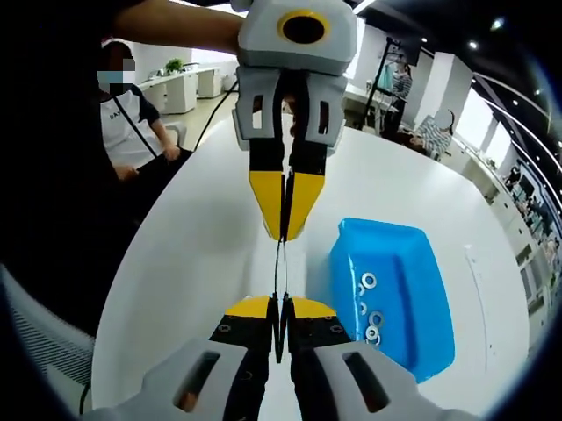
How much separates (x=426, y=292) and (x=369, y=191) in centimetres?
20.4

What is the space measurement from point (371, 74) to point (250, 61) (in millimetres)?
4213

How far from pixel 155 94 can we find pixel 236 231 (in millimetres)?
3605

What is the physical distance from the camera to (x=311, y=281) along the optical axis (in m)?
0.182

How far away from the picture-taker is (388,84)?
114.3cm

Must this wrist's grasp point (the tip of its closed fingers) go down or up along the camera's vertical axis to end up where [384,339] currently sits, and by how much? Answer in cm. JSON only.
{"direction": "down", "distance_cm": 6.7}

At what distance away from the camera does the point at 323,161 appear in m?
0.116

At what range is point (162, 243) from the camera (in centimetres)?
18.3

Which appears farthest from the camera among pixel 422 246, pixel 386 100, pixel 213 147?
pixel 386 100

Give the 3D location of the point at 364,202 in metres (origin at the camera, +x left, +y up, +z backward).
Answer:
(-0.136, 0.020, -0.283)

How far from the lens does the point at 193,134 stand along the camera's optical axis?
193.3cm

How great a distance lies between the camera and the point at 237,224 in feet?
0.718

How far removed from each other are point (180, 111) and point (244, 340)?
11.461ft

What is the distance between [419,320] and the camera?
0.141m

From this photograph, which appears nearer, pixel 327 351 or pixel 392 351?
pixel 327 351

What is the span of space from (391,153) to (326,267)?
45.2 centimetres

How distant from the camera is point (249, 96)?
0.350ft

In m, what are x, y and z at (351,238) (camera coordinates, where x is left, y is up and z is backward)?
(-0.075, -0.025, -0.189)

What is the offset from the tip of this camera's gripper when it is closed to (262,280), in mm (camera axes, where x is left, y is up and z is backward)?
(23, -4, -51)

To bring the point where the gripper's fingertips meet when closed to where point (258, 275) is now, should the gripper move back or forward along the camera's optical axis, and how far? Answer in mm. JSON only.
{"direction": "forward", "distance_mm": 54}

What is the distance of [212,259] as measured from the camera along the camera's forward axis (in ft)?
0.602

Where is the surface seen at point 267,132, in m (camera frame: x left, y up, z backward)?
(0.009, 0.052, -0.111)

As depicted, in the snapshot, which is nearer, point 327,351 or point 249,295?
point 327,351

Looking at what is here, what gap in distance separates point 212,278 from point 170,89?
3.432 meters

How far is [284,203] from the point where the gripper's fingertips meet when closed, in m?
0.069

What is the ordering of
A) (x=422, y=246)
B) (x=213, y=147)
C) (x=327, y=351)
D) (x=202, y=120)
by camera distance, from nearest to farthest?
1. (x=327, y=351)
2. (x=422, y=246)
3. (x=213, y=147)
4. (x=202, y=120)

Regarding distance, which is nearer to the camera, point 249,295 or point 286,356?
point 286,356
